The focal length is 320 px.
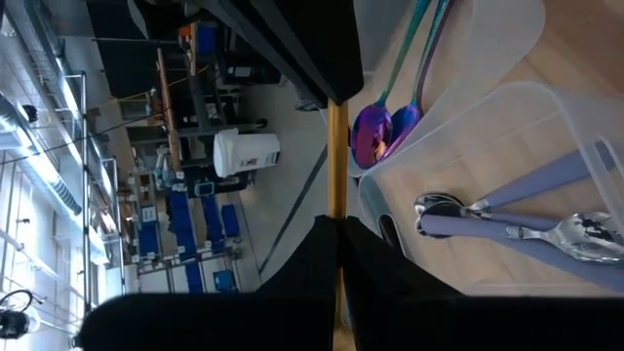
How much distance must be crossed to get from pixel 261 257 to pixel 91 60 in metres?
3.71

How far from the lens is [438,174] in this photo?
32.5cm

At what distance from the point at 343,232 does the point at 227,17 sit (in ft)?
0.29

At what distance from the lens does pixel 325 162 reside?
2354 millimetres

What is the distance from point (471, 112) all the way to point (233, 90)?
4.08 meters

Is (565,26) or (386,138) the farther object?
(386,138)

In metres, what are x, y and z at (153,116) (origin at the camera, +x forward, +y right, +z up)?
(3.610, -1.846, 0.711)

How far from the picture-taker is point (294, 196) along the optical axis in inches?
117.98

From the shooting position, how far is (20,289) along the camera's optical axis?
3.45 metres

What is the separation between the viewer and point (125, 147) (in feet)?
16.41

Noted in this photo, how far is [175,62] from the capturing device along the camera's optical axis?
3.65 m

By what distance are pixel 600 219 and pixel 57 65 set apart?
230.49 inches

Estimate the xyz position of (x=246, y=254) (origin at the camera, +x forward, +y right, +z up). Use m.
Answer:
(5.033, -1.082, -1.222)

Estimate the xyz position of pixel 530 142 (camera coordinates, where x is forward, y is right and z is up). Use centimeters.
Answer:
(23.8, 16.5, 2.7)

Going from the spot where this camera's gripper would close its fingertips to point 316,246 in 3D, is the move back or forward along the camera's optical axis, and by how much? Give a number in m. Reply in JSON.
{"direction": "back", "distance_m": 0.030}

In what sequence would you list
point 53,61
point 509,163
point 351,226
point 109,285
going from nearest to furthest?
point 351,226 < point 509,163 < point 53,61 < point 109,285

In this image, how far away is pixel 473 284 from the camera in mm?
304

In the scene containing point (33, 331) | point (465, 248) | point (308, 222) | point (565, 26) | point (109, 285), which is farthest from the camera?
point (109, 285)

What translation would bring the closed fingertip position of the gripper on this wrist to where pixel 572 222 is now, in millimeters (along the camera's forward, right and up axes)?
(106, 169, -12)

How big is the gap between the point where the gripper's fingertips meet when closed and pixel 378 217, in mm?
222

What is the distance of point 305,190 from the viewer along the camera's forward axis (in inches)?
108.71

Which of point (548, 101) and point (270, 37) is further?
point (548, 101)

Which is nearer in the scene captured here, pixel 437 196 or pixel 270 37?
pixel 270 37

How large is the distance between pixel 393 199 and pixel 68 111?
5.74 meters

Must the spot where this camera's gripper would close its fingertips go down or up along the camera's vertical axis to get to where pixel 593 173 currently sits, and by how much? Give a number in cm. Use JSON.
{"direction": "up", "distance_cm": 2.2}

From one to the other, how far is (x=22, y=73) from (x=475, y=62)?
5.61 meters

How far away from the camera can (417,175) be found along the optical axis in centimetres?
35.2
